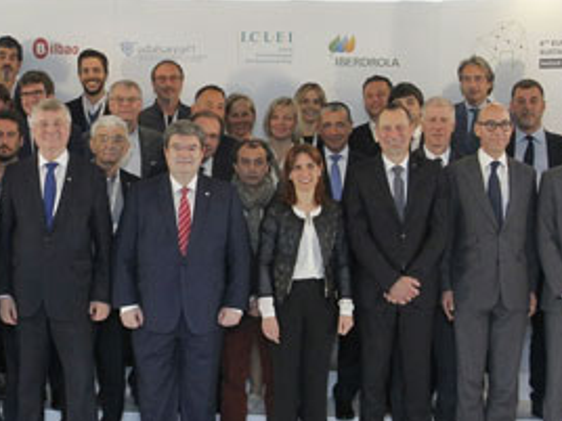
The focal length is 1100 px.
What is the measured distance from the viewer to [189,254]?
512cm

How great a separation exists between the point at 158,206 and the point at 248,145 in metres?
0.61

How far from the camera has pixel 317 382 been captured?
5.33 m

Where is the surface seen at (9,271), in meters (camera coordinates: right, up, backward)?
(-1.27, -0.29, -5.06)

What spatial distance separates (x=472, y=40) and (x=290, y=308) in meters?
3.22

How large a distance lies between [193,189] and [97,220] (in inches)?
18.7

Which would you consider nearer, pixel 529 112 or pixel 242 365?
pixel 242 365

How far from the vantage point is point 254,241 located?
540cm

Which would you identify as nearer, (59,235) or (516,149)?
(59,235)

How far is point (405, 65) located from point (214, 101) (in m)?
1.79

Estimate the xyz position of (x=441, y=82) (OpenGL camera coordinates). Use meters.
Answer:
(1.09, 0.88, -7.86)

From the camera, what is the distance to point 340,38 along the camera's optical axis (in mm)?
7754

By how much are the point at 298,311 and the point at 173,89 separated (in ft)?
6.47

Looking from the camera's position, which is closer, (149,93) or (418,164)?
(418,164)

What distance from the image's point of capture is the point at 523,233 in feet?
18.1

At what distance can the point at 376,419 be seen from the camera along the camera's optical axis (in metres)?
5.46

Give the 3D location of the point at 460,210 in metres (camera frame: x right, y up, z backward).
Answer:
(0.84, 0.00, -5.49)

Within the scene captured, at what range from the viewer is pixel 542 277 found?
5.73m

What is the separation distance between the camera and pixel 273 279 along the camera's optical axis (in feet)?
17.3

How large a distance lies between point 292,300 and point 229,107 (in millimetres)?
1836

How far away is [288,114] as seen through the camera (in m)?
6.67
